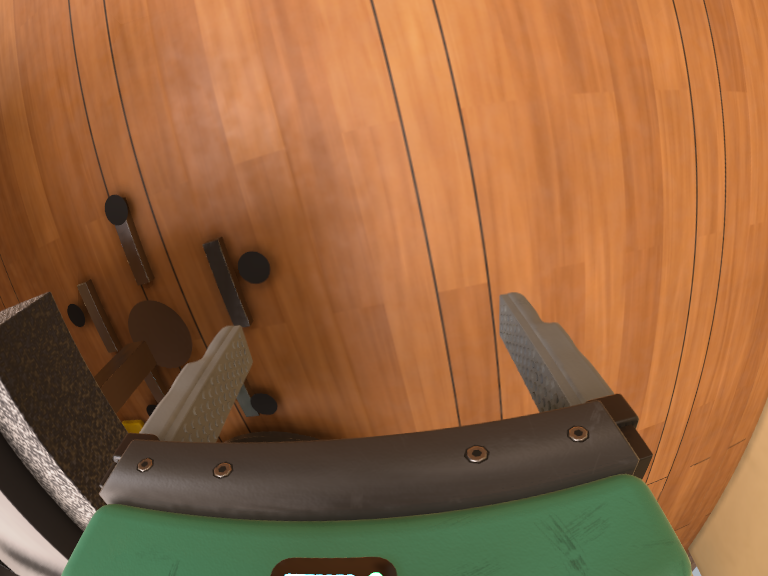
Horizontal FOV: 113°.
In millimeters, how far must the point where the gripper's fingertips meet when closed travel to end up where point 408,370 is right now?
727

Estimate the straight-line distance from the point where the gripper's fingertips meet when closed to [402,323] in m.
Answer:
0.662

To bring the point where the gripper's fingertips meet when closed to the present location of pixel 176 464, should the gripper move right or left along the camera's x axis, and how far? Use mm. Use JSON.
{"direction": "left", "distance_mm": 39}

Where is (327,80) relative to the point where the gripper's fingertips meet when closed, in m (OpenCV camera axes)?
(-0.096, -0.393, 0.468)

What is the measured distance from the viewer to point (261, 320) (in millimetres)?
825

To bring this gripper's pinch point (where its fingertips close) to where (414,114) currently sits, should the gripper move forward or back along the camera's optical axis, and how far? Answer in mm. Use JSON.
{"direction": "forward", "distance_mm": 491}

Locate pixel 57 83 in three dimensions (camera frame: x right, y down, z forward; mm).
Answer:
(-768, -481, 598)

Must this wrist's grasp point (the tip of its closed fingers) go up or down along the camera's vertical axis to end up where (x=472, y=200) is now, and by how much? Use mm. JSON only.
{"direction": "up", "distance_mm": 185}

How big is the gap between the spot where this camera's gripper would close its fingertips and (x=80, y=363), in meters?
0.293

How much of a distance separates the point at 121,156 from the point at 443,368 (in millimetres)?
865

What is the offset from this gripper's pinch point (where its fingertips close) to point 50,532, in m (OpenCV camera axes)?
(-0.311, 0.214, 0.056)

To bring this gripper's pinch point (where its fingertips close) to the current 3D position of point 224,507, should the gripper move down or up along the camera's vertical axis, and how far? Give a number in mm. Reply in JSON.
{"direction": "down", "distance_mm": 22}

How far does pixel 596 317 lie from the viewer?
811 mm

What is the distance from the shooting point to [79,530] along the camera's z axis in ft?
0.838

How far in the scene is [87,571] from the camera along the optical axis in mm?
42

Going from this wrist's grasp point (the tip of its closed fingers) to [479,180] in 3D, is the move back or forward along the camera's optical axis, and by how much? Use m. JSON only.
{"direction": "forward", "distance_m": 0.537}

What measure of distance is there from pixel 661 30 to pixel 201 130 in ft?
3.214

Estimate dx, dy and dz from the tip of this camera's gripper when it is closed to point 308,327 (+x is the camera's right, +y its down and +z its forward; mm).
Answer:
(-157, 67, 665)

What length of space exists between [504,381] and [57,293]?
3.960 feet

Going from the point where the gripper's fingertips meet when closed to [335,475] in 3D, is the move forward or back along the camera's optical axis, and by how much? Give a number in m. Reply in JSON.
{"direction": "back", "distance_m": 0.097}
